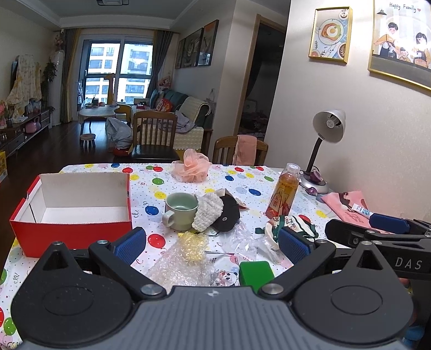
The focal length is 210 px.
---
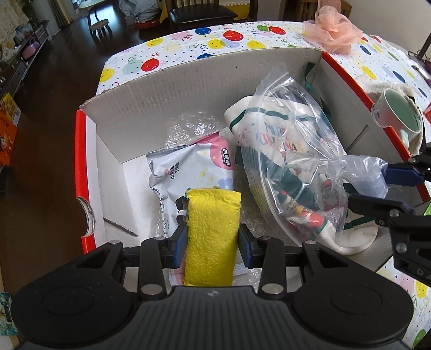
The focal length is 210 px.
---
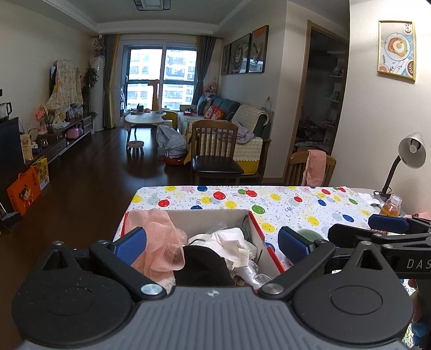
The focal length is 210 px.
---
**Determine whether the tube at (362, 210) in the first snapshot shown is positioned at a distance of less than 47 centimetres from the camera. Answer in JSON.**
{"value": false}

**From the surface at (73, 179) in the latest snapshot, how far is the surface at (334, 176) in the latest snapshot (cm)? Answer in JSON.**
{"value_cm": 270}

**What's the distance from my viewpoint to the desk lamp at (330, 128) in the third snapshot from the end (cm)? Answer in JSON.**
{"value_cm": 73}

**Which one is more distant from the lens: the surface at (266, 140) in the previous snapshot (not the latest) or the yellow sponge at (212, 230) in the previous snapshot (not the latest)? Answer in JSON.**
{"value": "surface at (266, 140) in the previous snapshot (not the latest)"}

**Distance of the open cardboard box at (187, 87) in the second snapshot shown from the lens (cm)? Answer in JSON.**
{"value_cm": 19}

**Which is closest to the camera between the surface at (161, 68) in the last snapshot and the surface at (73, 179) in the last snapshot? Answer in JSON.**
{"value": "surface at (73, 179) in the last snapshot"}

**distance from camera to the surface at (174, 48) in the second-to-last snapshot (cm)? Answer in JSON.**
{"value_cm": 36}

